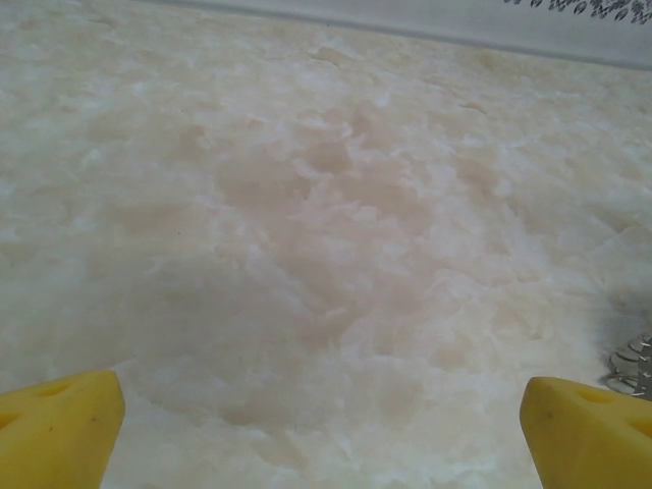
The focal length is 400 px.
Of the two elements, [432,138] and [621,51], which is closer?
[432,138]

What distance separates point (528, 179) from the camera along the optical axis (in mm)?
360

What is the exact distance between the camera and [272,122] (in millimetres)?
342

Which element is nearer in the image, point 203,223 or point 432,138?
point 203,223

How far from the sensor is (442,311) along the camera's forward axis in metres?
0.272

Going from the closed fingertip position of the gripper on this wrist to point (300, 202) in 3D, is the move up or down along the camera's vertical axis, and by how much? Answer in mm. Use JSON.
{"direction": "up", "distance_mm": 68}

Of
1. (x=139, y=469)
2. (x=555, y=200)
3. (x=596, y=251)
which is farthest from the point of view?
(x=555, y=200)

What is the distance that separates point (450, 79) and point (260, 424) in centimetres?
38.5

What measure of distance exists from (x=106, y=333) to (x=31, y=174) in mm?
135

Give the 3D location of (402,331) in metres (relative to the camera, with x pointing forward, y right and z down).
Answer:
(0.259, 0.054, 0.054)

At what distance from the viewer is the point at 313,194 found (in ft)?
1.008

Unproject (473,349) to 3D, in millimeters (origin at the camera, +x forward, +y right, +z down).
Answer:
(260, 100, 67)

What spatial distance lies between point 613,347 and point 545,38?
16.19 inches

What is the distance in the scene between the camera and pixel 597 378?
0.264 m

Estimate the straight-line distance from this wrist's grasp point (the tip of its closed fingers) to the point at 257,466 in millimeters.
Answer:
139

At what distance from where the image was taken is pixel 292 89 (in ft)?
1.215

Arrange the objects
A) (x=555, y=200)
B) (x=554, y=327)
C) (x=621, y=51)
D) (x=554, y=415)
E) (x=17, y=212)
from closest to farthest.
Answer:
1. (x=554, y=415)
2. (x=17, y=212)
3. (x=554, y=327)
4. (x=555, y=200)
5. (x=621, y=51)

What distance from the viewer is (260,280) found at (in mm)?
260

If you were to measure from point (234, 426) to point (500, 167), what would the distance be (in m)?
0.308

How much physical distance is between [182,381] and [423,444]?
13.8 centimetres

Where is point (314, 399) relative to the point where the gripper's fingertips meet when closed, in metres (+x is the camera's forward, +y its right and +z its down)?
(0.133, -0.004, 0.052)

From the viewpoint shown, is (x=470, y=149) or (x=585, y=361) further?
(x=470, y=149)

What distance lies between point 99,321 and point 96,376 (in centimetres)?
16.3

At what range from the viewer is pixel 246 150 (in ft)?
1.049

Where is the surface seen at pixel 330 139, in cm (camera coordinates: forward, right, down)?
(34.3, 1.0, -9.3)

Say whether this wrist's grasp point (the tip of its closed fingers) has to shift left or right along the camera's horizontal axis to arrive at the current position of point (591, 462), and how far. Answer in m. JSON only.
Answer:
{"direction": "right", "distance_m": 0.049}

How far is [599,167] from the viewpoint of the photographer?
15.29 inches
